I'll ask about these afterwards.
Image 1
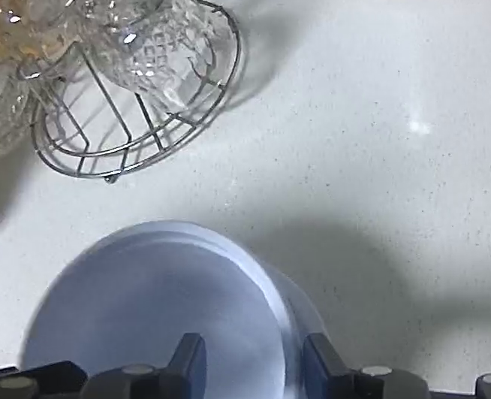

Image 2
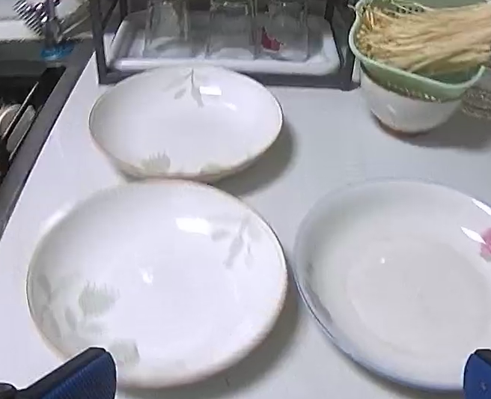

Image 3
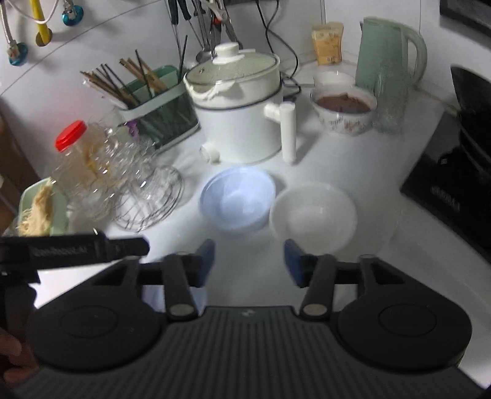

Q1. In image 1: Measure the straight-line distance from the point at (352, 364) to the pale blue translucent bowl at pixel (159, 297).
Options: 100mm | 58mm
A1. 100mm

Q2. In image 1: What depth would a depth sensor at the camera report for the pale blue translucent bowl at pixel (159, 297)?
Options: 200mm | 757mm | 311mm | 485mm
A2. 200mm

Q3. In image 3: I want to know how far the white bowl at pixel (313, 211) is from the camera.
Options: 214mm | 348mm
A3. 348mm

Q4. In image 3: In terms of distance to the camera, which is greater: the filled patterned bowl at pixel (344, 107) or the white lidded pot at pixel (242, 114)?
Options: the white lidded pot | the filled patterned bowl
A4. the filled patterned bowl

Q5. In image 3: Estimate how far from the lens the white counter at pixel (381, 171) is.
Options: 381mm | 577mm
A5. 381mm

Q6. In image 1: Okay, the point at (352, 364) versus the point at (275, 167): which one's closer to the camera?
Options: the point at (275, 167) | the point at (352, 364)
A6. the point at (352, 364)

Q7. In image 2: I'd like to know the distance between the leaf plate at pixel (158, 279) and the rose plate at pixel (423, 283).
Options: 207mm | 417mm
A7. 207mm

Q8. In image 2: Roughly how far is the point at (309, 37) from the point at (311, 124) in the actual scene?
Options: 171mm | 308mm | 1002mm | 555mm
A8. 171mm

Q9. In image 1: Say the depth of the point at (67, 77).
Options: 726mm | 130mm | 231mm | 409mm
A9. 409mm

